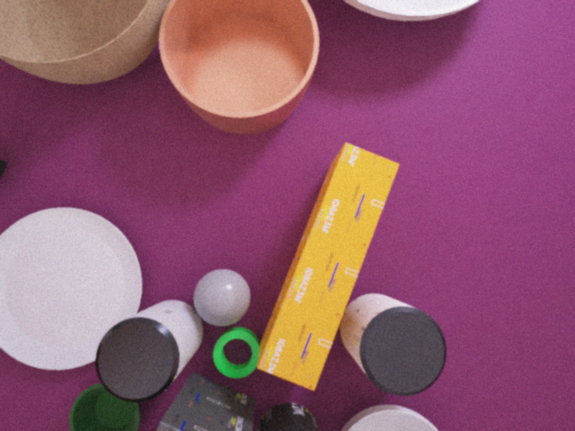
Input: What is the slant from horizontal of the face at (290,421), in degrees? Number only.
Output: 90
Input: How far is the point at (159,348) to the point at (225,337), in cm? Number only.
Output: 11.2
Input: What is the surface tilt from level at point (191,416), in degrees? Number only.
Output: 90
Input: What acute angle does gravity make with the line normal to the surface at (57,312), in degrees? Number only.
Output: 0
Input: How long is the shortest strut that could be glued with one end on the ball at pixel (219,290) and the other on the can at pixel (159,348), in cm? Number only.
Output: 0.6
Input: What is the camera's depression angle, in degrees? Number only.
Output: 85
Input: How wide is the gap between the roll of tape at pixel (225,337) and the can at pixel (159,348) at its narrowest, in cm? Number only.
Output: 1.6
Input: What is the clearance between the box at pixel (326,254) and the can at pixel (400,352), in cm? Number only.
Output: 1.9
